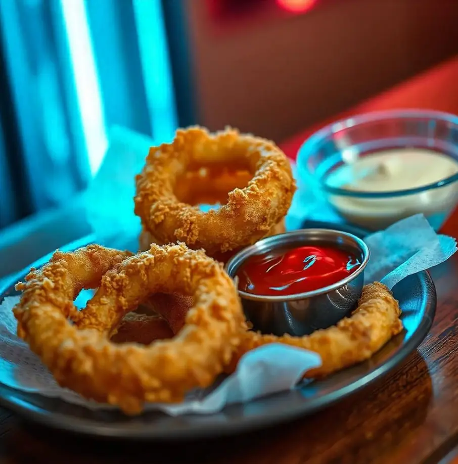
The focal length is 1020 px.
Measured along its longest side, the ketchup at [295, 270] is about 5.5cm.
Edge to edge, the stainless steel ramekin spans 5.9cm.
